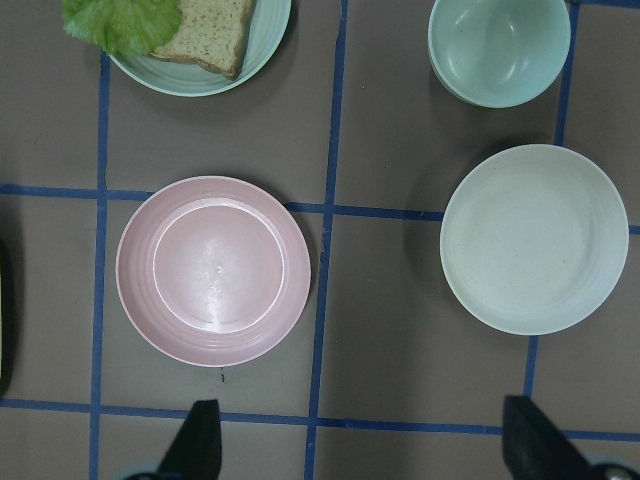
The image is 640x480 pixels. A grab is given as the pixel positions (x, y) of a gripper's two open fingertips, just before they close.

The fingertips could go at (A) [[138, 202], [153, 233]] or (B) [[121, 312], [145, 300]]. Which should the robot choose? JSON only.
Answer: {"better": "B", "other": "off_balance"}

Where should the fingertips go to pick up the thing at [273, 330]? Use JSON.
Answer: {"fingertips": [[131, 209], [160, 227]]}

